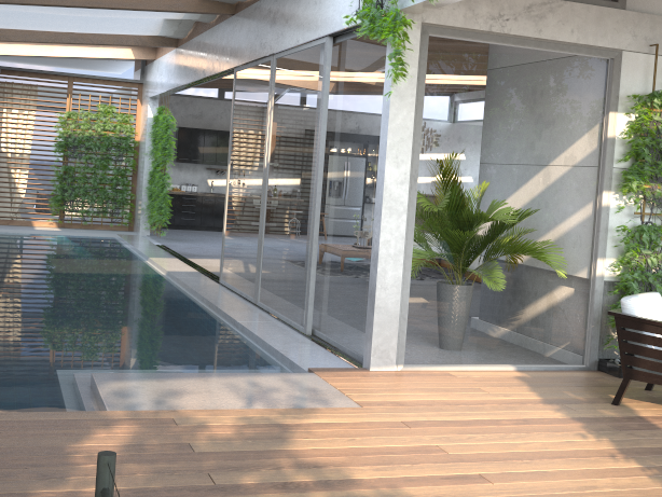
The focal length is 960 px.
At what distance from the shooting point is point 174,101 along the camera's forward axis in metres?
21.7

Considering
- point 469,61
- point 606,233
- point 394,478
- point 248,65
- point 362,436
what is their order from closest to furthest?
point 394,478 → point 362,436 → point 469,61 → point 606,233 → point 248,65

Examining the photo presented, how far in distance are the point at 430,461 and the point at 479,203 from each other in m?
2.93

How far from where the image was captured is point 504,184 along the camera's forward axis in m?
7.55

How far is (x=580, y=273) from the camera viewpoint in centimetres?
785

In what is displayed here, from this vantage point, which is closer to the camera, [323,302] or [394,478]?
[394,478]

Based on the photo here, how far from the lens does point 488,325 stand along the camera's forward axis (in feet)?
25.0

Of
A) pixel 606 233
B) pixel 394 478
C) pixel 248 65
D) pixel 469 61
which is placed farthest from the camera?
pixel 248 65

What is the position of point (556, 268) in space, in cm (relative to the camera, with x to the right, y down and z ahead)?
(184, 17, 778)

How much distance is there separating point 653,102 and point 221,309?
4770 millimetres

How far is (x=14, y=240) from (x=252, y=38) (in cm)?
744

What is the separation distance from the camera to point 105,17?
46.6 ft

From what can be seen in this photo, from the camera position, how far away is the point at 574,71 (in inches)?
301

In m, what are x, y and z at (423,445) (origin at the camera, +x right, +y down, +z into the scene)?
(0.51, 1.09, 5.33)

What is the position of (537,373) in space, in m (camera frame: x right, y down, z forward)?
(1.64, 0.99, 7.62)

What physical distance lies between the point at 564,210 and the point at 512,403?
77.1 inches

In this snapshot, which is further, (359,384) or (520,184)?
(520,184)

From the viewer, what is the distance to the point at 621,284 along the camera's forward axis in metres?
7.81

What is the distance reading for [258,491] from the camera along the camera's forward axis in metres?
4.40

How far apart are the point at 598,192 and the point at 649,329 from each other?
166cm

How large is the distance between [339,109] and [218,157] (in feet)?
44.6

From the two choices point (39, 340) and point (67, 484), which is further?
point (39, 340)

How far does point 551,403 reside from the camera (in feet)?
21.6
